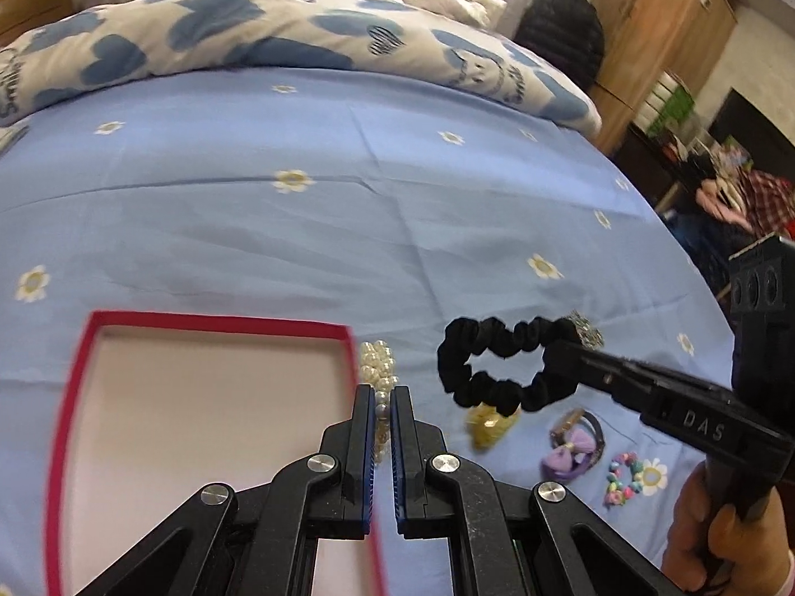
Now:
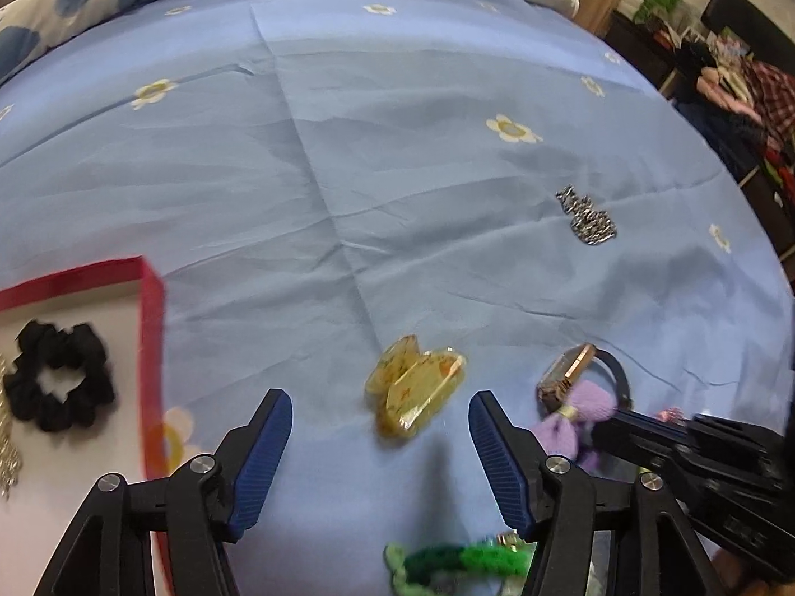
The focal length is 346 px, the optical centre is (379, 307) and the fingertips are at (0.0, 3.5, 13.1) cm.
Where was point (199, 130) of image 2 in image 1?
[345, 234]
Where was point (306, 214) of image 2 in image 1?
[430, 317]
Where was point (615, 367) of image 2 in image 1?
[595, 423]
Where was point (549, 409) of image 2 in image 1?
[558, 443]
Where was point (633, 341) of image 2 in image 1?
[608, 411]
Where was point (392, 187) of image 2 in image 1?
[475, 306]
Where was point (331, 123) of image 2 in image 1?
[437, 253]
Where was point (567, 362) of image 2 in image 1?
[566, 418]
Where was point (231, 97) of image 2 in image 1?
[363, 210]
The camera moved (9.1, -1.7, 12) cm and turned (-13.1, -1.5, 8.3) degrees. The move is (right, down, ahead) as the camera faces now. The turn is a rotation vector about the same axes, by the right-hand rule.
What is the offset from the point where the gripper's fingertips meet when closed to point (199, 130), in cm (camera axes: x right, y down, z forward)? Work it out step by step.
Match in image 1: (345, 234)
Lens distortion: too large to triangulate
Depth by eye ≈ 20.7 cm
Right of the camera ≈ -13.4 cm
Down from the camera ≈ -13.2 cm
Offset = (right, down, depth) - fingertips = (-13.4, -13.2, 20.7) - (0.0, 3.5, 13.1) = (-13.4, -16.7, 7.6) cm
Between the fingers? no
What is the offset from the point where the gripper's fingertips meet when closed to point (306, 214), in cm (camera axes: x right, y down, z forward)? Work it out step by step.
Match in image 1: (430, 317)
Lens distortion: small
With the camera's turn undone = (430, 317) rotated by (13.1, 1.5, -8.3) degrees = (436, 229)
Disparity in x = 436 - 306 = 130 px
Pixels from centre = 436 - 379 = 57 px
Depth = (focal length × move right - pixels from centre × move ahead) / disparity = (346 × 9.1 - 57 × 12) / 130 = (3148.6 - 684) / 130 = 2464.6 / 130 = 19.0 cm
Right of the camera ≈ -4.2 cm
Down from the camera ≈ -5.4 cm
Offset = (right, down, depth) - fingertips = (-4.2, -5.4, 19.0) - (0.0, 3.5, 13.1) = (-4.2, -8.9, 5.9) cm
Between the fingers? no
